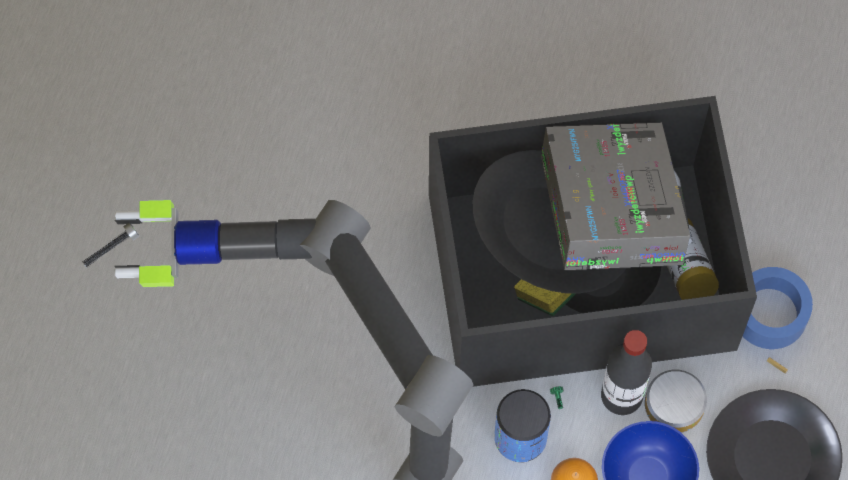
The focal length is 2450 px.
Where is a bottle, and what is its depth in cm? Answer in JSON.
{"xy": [627, 375], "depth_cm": 331.1}
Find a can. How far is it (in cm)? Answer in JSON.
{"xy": [522, 425], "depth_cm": 333.2}
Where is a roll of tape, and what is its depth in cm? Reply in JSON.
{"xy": [797, 296], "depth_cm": 348.4}
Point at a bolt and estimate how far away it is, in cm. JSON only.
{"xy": [127, 233], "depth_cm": 314.3}
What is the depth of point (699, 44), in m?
3.67
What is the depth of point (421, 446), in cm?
305.9
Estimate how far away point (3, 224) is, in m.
3.56
